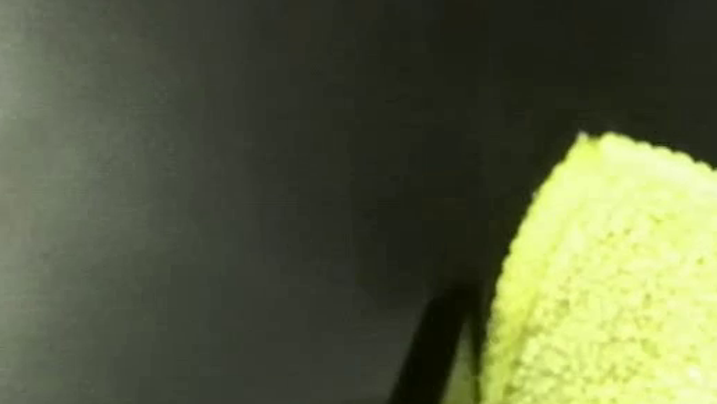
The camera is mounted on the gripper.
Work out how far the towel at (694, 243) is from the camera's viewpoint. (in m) 0.145 m
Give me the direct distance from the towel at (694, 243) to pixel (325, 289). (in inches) 2.2 in
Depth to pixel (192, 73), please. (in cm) 15.7 cm
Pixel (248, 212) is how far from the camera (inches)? 6.4 in
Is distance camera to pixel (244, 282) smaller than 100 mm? nope
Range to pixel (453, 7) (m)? 0.147 m
